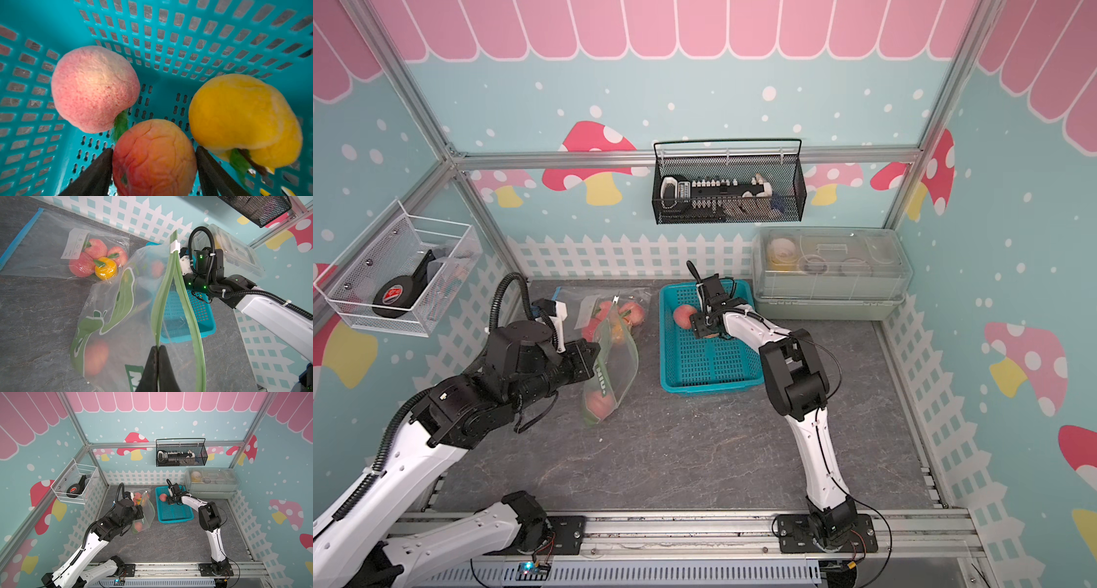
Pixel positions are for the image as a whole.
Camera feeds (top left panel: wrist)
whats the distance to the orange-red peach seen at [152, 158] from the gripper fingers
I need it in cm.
Around 3 centimetres.

